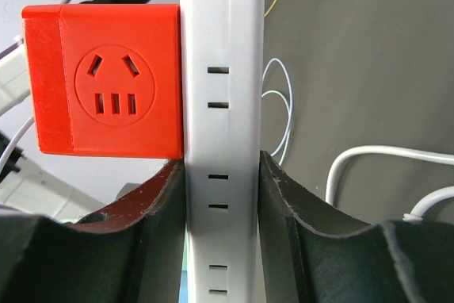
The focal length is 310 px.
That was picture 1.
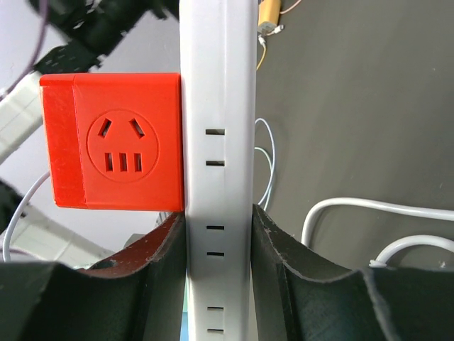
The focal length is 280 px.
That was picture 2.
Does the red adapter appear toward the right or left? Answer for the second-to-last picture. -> left
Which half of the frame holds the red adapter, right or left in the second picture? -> left
